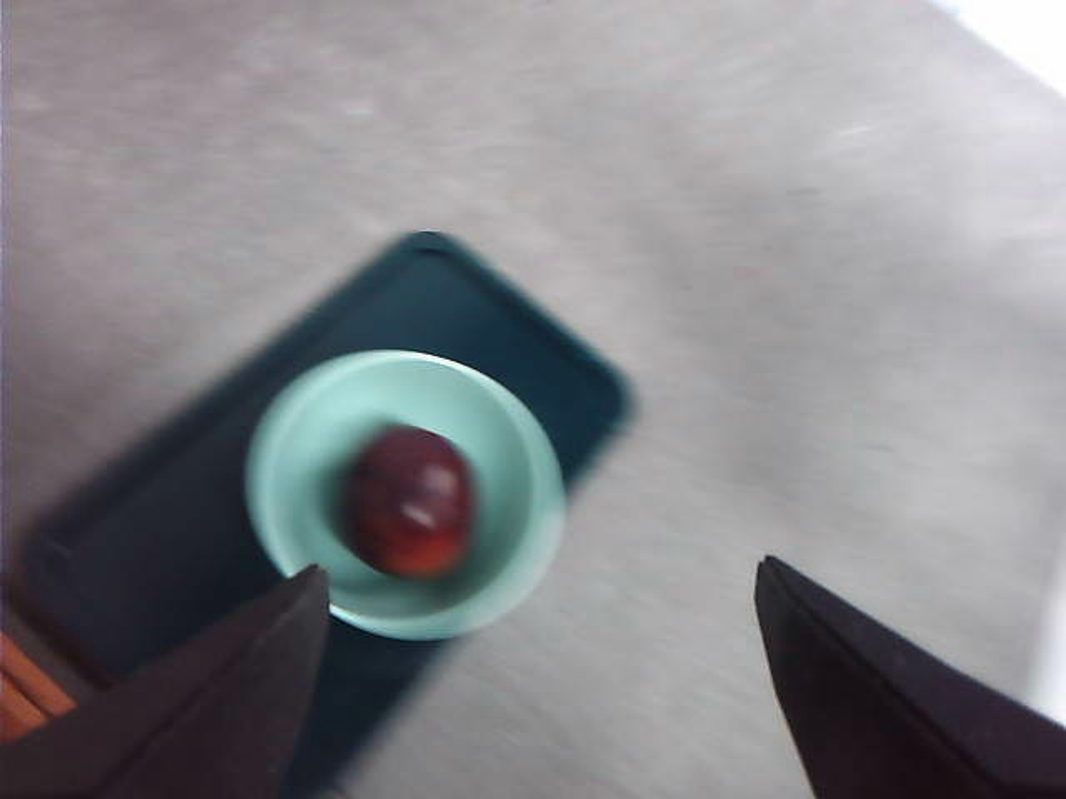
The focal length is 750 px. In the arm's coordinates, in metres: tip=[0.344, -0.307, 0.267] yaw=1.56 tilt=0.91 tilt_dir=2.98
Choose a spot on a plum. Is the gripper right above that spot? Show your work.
Plum: pixel (408, 486)
Spot straight below the gripper: (441, 751)
Error right in the image ≈ -0.025 m
Error up in the image ≈ 0.090 m
Image right, in the arm's axes = (cos(yaw), sin(yaw)) = (cos(1.56), sin(1.56)) = (0.011, 1.000)
Image up, in the arm's axes = (-sin(yaw), cos(yaw)) = (-1.000, 0.011)
Move = error right × image right + error up × image up = -0.025 × (0.011, 1.000) + 0.090 × (-1.000, 0.011) = (-0.090, -0.024) m
New position = tip + move = (0.344, -0.307) + (-0.090, -0.024) = (0.254, -0.331) m
Length of the move = √((-0.090)² + (-0.024)²) = 0.093 m
Lined up (within 0.02 m)? 0.093 ≥ 0.02, so no
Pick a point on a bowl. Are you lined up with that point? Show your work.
Bowl: pixel (327, 415)
Spot straight below the gripper: (441, 751)
Error right in the image ≈ -0.064 m
Error up in the image ≈ 0.130 m
Image right, in the arm's axes = (cos(yaw), sin(yaw)) = (cos(1.56), sin(1.56)) = (0.011, 1.000)
Image up, in the arm's axes = (-sin(yaw), cos(yaw)) = (-1.000, 0.011)
Move = error right × image right + error up × image up = -0.064 × (0.011, 1.000) + 0.130 × (-1.000, 0.011) = (-0.131, -0.063) m
New position = tip + move = (0.344, -0.307) + (-0.131, -0.063) = (0.213, -0.370) m
Length of the move = √((-0.131)² + (-0.063)²) = 0.145 m
Lined up (within 0.02 m)? 0.145 ≥ 0.02, so no
